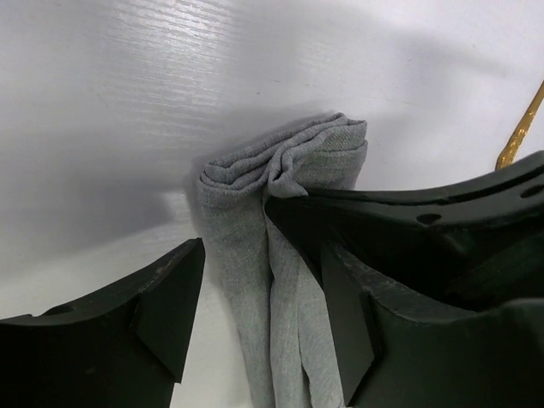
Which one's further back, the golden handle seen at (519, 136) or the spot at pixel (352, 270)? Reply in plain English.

Of the two, the golden handle seen at (519, 136) and the spot at pixel (352, 270), the farther is the golden handle seen at (519, 136).

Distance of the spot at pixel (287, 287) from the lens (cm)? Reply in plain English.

The camera sees the spot at pixel (287, 287) at a depth of 19.4 cm.

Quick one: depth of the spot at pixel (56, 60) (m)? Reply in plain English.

The spot at pixel (56, 60) sits 0.113 m from the camera.

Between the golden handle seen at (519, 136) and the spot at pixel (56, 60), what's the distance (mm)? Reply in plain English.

The distance separating the golden handle seen at (519, 136) and the spot at pixel (56, 60) is roughly 388 mm.

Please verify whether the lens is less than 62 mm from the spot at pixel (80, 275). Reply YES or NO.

NO

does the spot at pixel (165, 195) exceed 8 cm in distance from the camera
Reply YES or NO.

YES

